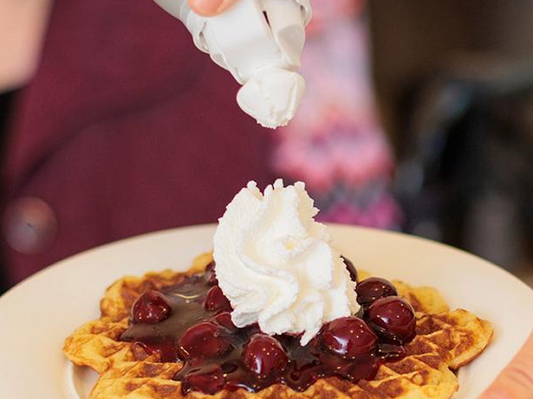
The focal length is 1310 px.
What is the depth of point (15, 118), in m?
0.711
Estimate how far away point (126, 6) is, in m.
0.744
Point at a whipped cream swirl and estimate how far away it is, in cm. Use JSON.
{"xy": [281, 263], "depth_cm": 54.5}
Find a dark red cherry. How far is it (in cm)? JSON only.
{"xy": [348, 337], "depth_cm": 51.8}
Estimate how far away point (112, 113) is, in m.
0.747
